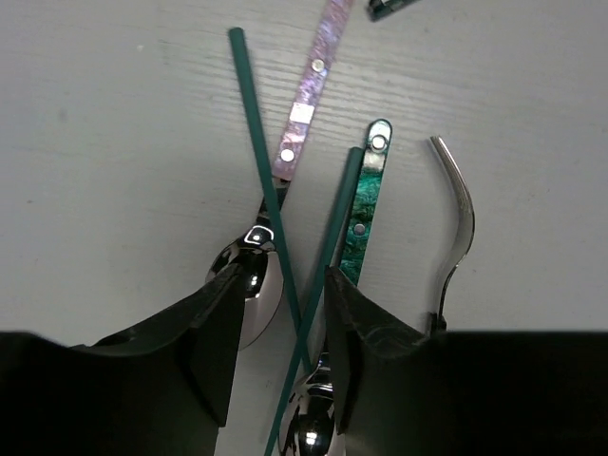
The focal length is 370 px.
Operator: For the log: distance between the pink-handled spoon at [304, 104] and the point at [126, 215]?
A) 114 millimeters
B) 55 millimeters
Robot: A
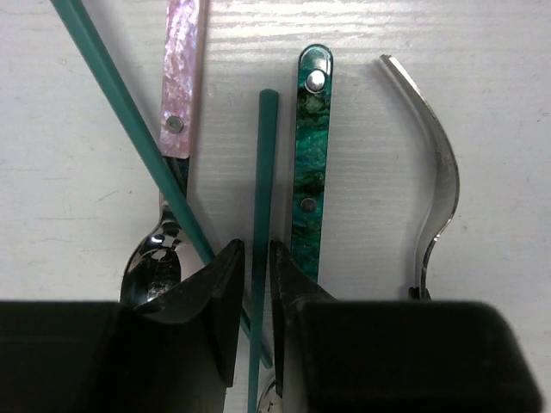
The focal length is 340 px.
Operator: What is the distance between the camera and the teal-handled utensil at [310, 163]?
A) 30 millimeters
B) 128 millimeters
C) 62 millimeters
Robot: B
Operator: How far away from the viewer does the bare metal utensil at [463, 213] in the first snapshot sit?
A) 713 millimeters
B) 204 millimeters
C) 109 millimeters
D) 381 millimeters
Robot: B
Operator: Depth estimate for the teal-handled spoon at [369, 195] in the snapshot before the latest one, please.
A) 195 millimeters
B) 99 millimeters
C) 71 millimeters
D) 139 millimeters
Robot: A
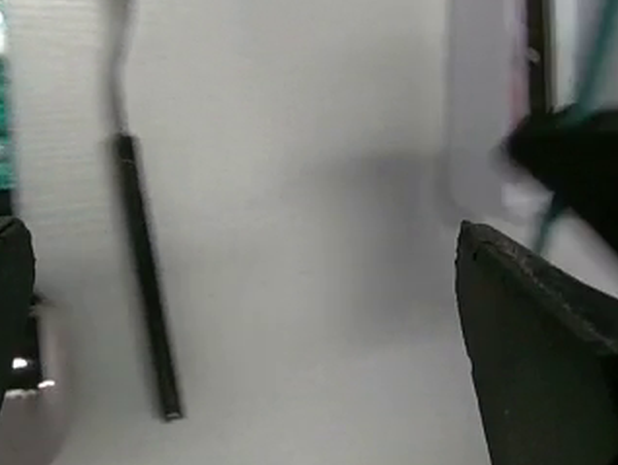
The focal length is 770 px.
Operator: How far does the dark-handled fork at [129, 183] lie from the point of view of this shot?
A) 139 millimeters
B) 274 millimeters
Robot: B
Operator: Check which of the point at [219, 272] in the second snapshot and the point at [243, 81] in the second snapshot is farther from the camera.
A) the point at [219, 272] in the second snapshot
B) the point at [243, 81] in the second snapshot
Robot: B
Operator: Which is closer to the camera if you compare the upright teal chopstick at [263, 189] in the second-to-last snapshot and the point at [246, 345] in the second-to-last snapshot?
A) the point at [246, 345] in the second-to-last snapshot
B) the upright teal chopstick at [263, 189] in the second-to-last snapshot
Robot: B
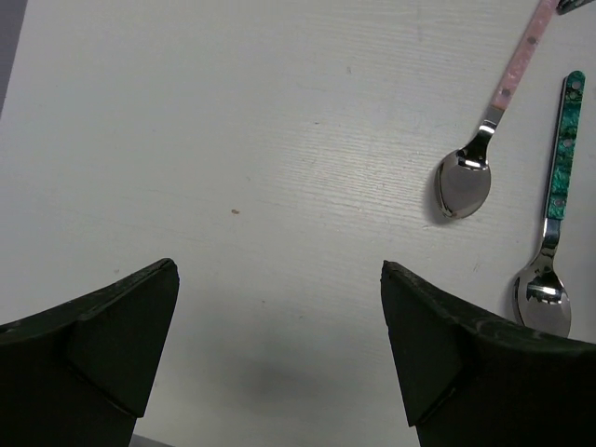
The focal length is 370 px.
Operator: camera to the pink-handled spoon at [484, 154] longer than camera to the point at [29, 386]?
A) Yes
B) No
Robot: A
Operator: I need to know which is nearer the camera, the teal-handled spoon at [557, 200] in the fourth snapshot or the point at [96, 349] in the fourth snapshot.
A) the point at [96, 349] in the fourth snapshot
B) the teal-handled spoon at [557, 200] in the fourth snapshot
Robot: A
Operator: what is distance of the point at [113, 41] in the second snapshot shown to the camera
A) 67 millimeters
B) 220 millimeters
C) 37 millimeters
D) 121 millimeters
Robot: D
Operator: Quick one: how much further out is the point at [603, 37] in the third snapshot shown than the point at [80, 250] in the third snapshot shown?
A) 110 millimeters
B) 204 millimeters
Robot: A
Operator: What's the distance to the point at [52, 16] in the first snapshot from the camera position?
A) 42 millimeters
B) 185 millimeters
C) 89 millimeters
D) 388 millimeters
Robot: B
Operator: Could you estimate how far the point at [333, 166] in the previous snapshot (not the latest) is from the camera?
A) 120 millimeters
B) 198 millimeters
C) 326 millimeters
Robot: C
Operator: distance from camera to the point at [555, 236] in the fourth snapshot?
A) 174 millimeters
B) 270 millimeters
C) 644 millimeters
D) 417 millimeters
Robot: B
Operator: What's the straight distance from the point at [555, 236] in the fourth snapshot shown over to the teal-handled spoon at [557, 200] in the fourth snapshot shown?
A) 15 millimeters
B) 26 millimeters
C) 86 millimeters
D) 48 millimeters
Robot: B
